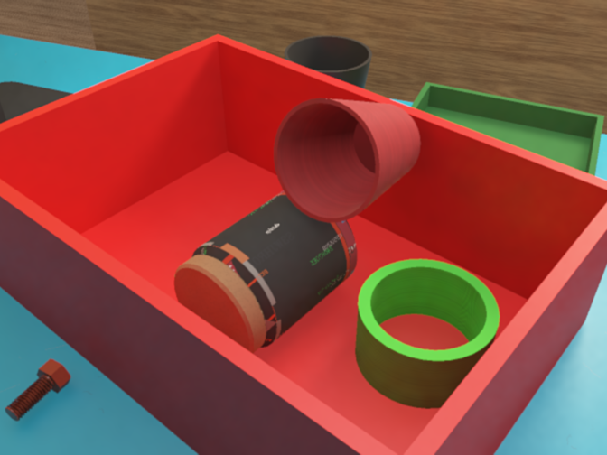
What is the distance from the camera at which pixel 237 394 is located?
31.8 cm

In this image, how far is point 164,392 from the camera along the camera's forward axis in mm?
385

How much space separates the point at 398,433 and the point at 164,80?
348mm

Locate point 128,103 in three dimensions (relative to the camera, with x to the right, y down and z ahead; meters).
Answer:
(-0.144, -0.103, 0.543)

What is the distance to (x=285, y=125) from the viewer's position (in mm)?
436

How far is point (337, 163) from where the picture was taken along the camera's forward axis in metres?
0.49

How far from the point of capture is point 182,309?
1.085ft

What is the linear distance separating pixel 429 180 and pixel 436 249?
65mm

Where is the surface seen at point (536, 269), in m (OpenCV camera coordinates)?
(0.172, 0.031, 0.477)

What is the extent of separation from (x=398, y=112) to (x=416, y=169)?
2.40 inches

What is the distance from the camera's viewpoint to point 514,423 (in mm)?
413

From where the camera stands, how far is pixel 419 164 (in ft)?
1.65

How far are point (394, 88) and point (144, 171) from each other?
60.0 centimetres

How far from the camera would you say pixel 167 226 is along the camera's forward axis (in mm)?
570

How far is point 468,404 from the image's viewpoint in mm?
284

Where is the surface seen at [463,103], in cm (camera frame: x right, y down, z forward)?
(17.7, -13.7, 71.6)

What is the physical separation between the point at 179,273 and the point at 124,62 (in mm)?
487

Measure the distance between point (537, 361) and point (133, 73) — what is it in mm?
379
